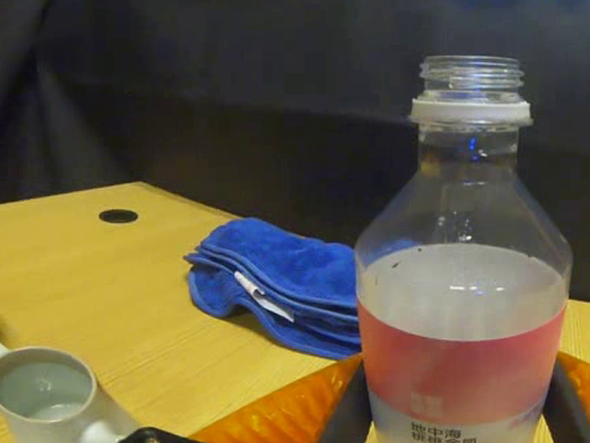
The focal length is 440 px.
(1) Estimate the camera's range to point [330, 305]. Report lengths in centimetres. Leave out the unit.
Solution: 30.2
(2) the camera and point [361, 122] less than 90 centimeters apart?
Solution: yes
(3) If I drew a straight line from point [542, 269] to point [169, 169], how long would it be (centimetres)? Leave out the unit.
Solution: 68.6
(4) Point [169, 169] is further than point [542, 269] by how much (centimetres)? Leave out the unit.
Solution: 61.9
(5) Under 4.8 centimeters from the camera, point [418, 250]?
Solution: no
(6) Point [283, 73] is further than point [533, 105] by how much (centimetres)? Leave out the unit.
Solution: 16.1
(7) Using depth, how far is point [418, 250] from point [361, 122] (centimetres)? Leave out the unit.
Solution: 40.4
